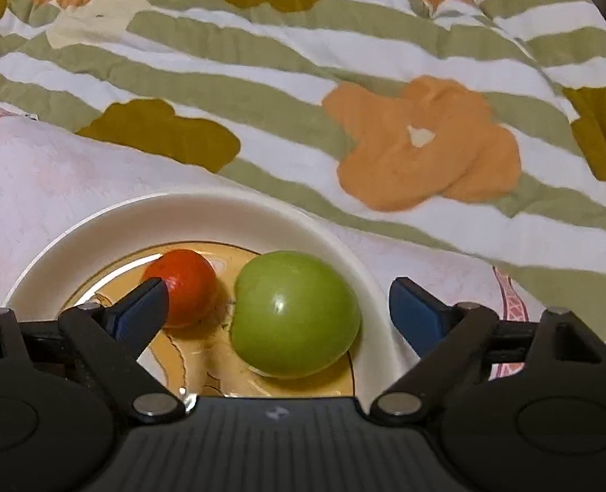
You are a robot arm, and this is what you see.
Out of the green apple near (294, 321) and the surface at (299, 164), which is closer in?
the green apple near (294, 321)
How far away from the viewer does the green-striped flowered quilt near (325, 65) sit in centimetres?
about 59.4cm
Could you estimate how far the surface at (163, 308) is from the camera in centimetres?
about 12.5cm
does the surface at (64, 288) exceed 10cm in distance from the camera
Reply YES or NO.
YES
